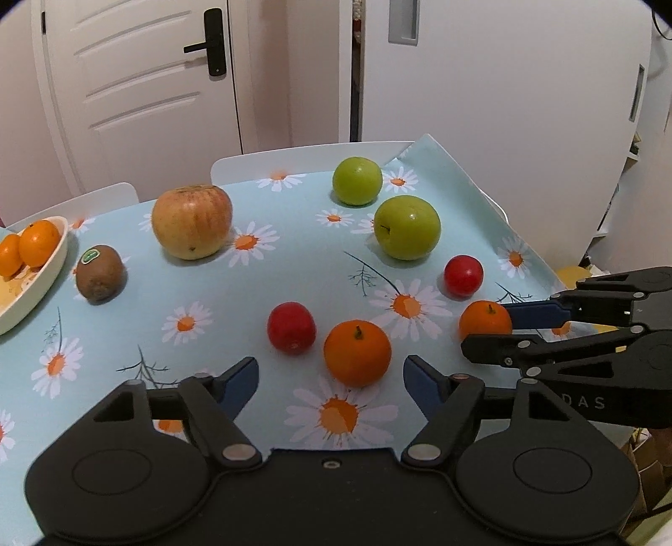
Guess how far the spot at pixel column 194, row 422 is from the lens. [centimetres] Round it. About 7 centimetres from the camera.
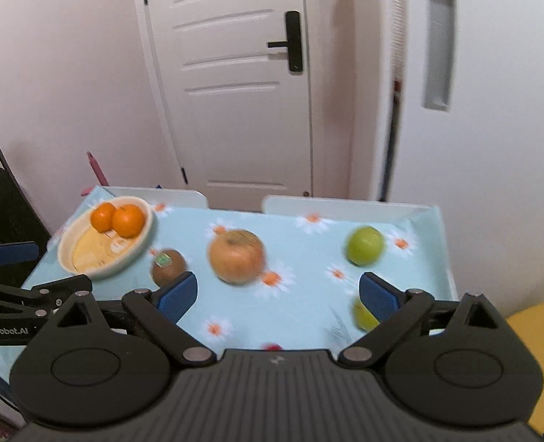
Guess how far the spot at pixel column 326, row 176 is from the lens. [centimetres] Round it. About 142 centimetres from the camera.
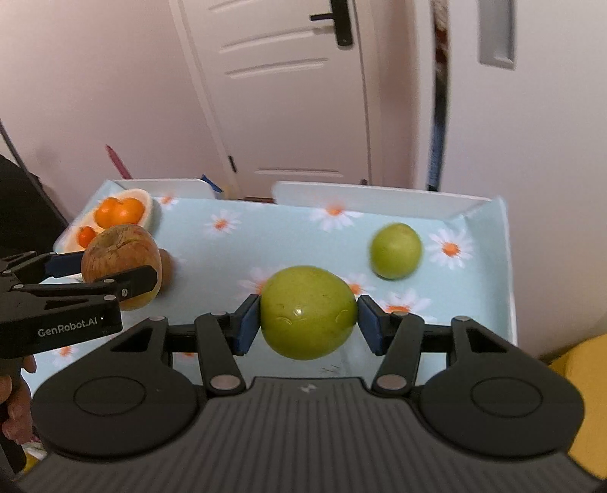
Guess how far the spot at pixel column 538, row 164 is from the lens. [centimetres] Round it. About 28 centimetres from the camera.
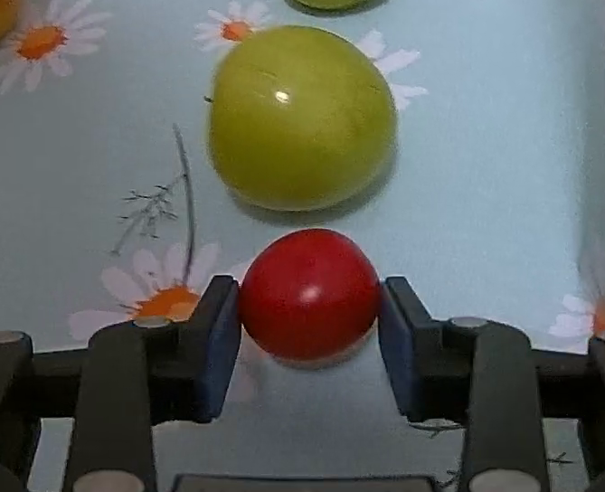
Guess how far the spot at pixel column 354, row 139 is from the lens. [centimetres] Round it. About 18 centimetres from the camera.
